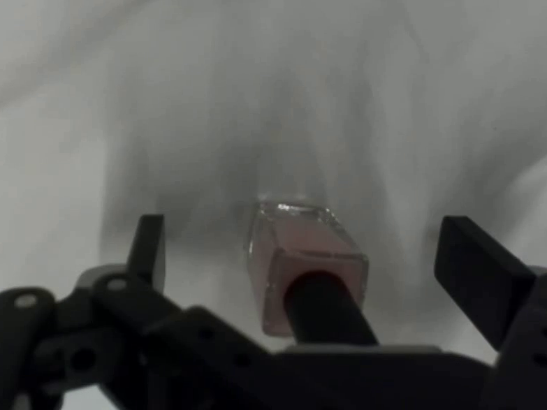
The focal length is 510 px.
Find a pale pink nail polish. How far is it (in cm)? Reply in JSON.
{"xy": [298, 243], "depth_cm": 14.9}
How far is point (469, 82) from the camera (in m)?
0.170
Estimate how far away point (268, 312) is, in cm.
14.5
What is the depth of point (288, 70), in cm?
16.7
